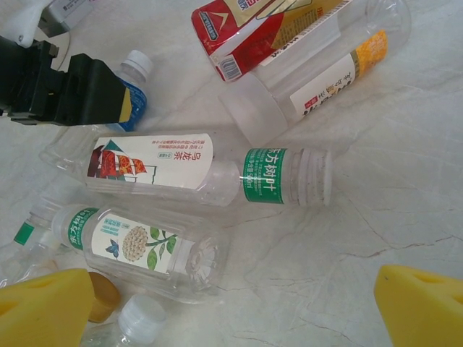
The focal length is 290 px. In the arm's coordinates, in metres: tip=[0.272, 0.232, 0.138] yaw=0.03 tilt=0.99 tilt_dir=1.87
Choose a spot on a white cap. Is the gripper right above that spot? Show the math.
White cap: at (142, 317)
Going straight down, the gripper lands at: (301, 301)
Offset right in the image ~ -0.104 m
Offset up in the image ~ -0.009 m
Image right, in the arm's axes = (cos(yaw), sin(yaw)) = (cos(0.03), sin(0.03)) = (1.000, 0.030)
Image up, in the arm's axes = (-sin(yaw), cos(yaw)) = (-0.030, 1.000)
Move = offset right * image right + offset up * image up = -0.104 * (1.000, 0.030) + (-0.009) * (-0.030, 1.000) = (-0.104, -0.012) m
Goal = tip + move = (0.272, 0.232) + (-0.104, -0.012) = (0.168, 0.220) m
Distance to move = sqrt((-0.104)**2 + (-0.012)**2) = 0.105 m
Lined up (within 0.02 m)? 0.105 >= 0.02, so no
